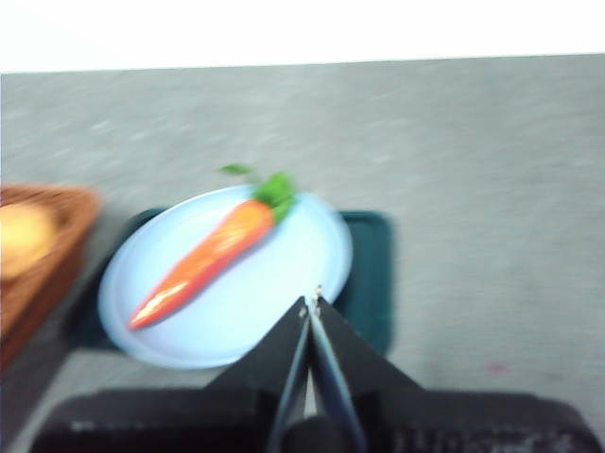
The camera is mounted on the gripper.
How much jaw opening does the carrot require? -> Approx. 1.2 inches.
The carrot — how long is it? -> Approx. 7.0 inches.
How much distance separates the camera from the carrot? -> Approx. 14.7 inches.
Find the depth of the plate. -> Approx. 15.0 inches.
How far is the wicker basket from where the picture was taken? -> Approx. 12.4 inches.
